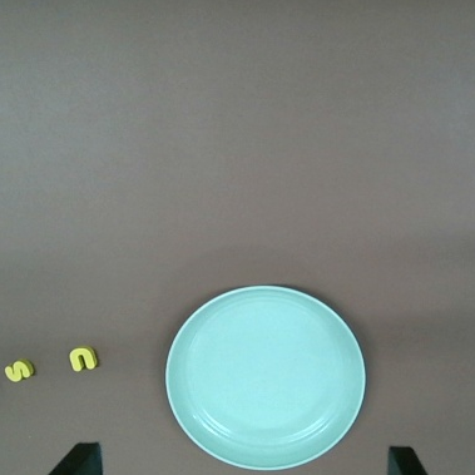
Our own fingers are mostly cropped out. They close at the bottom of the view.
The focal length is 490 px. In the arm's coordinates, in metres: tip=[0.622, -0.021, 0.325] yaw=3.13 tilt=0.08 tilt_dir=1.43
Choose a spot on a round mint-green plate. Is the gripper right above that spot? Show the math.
Round mint-green plate: at (266, 366)
Where the gripper would land: (270, 276)
Gap right in the picture ≈ -0.006 m
Gap up in the picture ≈ -0.093 m
Picture right, in the arm's axes = (cos(yaw), sin(yaw)) = (cos(3.13), sin(3.13)) = (-1.000, 0.012)
Picture up, in the arm's axes = (-sin(yaw), cos(yaw)) = (-0.012, -1.000)
Move = gap right × picture right + gap up × picture up = -0.006 × (-1.000, 0.012) + (-0.093) × (-0.012, -1.000) = (0.007, 0.093) m
Goal = tip + move = (0.622, -0.021) + (0.007, 0.093) = (0.629, 0.072) m
Length of the move = √(0.007² + 0.093²) = 0.093 m
Lined up (within 0.02 m)? 0.093 ≥ 0.02, so no
